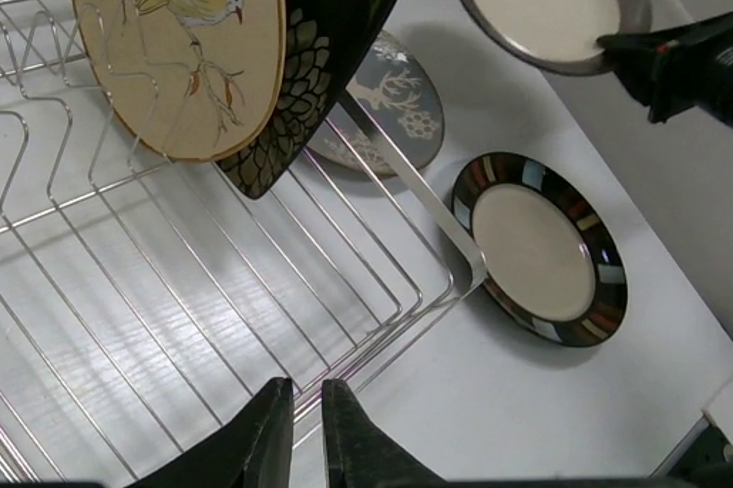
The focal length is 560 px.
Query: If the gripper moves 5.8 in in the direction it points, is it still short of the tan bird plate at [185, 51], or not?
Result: Yep.
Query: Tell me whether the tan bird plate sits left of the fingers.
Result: Yep.
